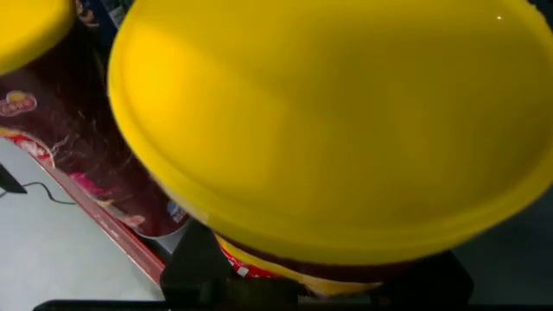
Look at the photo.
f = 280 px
does the spot at <533, 281> sit closer to the lens than the spot at <73, 271> does
(yes/no)
=> Yes
depth from camera for the spot at <524, 250>
Give it in centimeters. Just the number.
=> 25.4
Please tell me the depth of the spot at <111, 263> as seen from the camera. Give it in centimeters. Just the number.
=> 112.3
